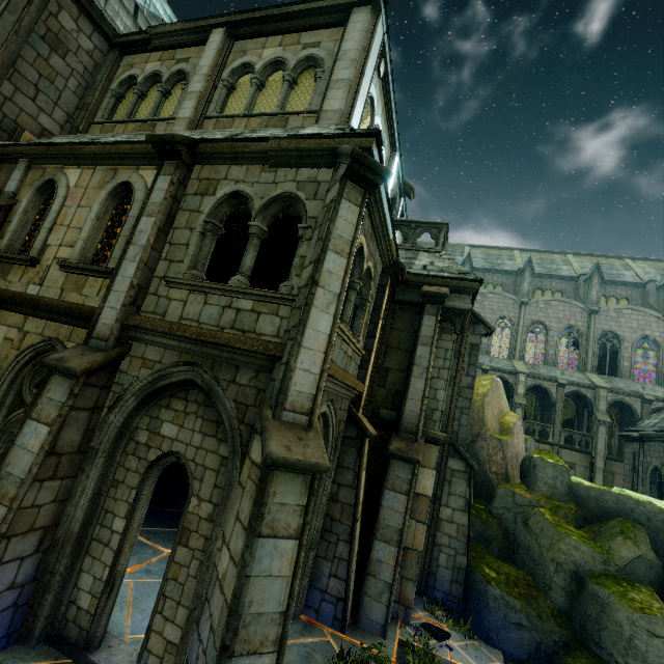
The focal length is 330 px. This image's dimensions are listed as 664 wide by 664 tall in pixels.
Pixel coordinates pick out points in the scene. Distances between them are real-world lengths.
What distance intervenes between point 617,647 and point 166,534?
10411 millimetres

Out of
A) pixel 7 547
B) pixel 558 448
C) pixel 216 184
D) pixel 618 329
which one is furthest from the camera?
pixel 618 329

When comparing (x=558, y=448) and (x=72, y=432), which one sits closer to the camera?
(x=72, y=432)

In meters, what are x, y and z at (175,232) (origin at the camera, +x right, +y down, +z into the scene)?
(-2.85, -1.81, 6.06)

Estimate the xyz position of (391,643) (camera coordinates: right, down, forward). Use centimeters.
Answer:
(121, 634, 675)

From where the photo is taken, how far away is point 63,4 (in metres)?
9.59

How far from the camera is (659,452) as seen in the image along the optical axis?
1634 centimetres

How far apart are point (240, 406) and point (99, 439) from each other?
2574 mm

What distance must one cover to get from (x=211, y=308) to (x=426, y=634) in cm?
844

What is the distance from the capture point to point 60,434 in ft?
15.9

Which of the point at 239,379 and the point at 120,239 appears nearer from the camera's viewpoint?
the point at 239,379

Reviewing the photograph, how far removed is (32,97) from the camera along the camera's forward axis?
30.4 feet

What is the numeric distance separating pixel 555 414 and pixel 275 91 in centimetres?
3089

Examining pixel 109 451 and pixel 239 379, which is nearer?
pixel 239 379

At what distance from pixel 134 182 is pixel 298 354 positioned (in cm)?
539

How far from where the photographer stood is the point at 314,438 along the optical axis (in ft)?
14.1

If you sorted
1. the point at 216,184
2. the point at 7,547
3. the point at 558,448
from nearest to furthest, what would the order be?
1. the point at 7,547
2. the point at 216,184
3. the point at 558,448

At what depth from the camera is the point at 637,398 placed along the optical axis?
2725cm

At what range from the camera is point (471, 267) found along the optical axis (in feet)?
119

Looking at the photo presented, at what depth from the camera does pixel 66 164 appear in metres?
7.60

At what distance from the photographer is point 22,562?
15.2 feet

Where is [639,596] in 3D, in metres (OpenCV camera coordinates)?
(6.51, 5.59, 7.03)

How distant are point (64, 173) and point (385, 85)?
8813 mm
